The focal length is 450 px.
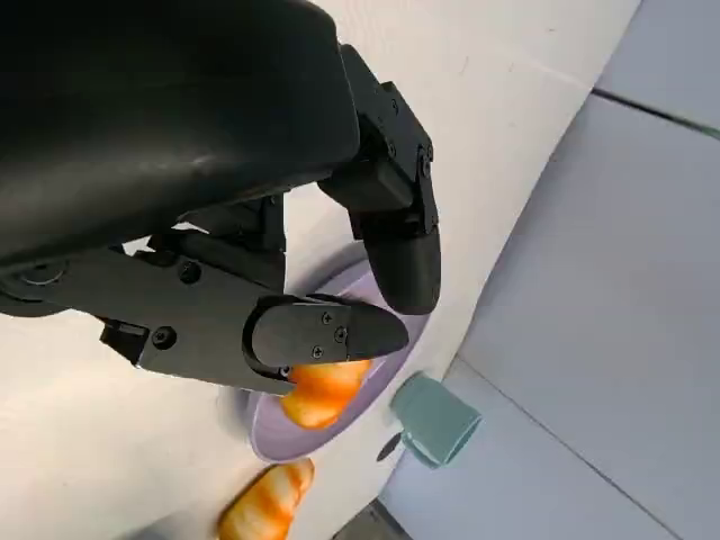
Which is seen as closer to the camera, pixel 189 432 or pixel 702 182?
pixel 189 432

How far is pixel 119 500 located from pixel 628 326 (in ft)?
1.621

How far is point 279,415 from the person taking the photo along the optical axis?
13.45 inches

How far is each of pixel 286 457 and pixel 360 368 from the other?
0.368 feet

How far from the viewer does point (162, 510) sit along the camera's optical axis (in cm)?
30.3

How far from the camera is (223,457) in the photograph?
1.071 feet

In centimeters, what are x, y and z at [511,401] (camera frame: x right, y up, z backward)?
(19.6, -17.6, -59.8)

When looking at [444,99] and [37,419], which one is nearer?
[37,419]

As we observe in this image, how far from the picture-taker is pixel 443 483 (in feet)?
2.287

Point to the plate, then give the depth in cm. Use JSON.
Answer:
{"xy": [276, 432], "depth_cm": 34.2}

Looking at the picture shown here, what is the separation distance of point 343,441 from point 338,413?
0.705 feet

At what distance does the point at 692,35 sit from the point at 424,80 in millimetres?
328

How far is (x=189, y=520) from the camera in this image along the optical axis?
13.38 inches

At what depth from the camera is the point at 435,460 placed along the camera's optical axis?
0.510m

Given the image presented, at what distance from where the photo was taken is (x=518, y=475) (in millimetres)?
609

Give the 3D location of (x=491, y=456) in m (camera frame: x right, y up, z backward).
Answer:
(0.179, -0.266, -0.633)

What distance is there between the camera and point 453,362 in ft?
2.136

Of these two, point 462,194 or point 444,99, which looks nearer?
point 444,99
